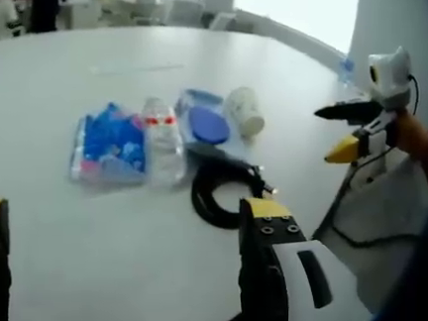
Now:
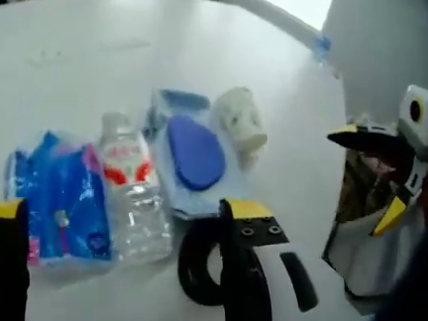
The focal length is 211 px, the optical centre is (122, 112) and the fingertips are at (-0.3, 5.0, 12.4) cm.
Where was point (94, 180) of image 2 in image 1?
[137, 134]
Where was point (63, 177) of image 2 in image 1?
[116, 134]
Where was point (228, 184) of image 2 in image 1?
[231, 147]
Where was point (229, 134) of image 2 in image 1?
[235, 119]
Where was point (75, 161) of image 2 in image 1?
[124, 126]
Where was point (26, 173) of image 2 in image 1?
[91, 130]
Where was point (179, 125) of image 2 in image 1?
[198, 110]
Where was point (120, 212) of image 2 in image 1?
[153, 147]
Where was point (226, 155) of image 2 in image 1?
[231, 130]
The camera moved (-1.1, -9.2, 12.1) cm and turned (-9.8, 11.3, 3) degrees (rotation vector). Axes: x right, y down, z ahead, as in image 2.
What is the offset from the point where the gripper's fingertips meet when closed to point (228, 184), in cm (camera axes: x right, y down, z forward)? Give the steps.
Match in image 1: (231, 147)
Lens distortion: too large to triangulate
Depth ≈ 21.2 cm
Right of the camera ≈ 12.3 cm
Down from the camera ≈ 8.3 cm
From the fingertips = (right, down, depth) - fingertips = (12.3, 8.3, 21.2) - (-0.3, 5.0, 12.4) = (12.6, 3.3, 8.8) cm
Would the fingertips close on that exact spot? no
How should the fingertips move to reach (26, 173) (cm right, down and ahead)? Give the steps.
Match in image 1: (91, 130)
Lens distortion: too large to triangulate
Depth ≈ 18.8 cm
Right of the camera ≈ -9.6 cm
Down from the camera ≈ 6.1 cm
From the fingertips = (right, down, depth) - fingertips = (-9.6, 6.1, 18.8) - (-0.3, 5.0, 12.4) = (-9.3, 1.1, 6.4) cm
Would the fingertips close on that exact spot? no
